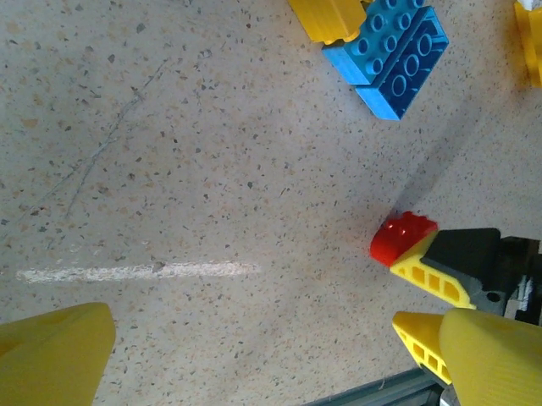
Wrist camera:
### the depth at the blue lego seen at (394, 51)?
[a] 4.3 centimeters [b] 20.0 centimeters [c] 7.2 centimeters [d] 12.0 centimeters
[b]

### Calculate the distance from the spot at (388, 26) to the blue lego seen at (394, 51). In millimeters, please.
15 millimeters

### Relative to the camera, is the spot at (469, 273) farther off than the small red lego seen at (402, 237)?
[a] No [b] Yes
[a]

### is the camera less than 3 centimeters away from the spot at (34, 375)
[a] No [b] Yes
[a]

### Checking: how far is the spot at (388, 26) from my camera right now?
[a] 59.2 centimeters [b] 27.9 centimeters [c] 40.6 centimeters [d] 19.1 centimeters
[d]

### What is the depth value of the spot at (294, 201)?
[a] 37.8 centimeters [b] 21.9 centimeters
[b]

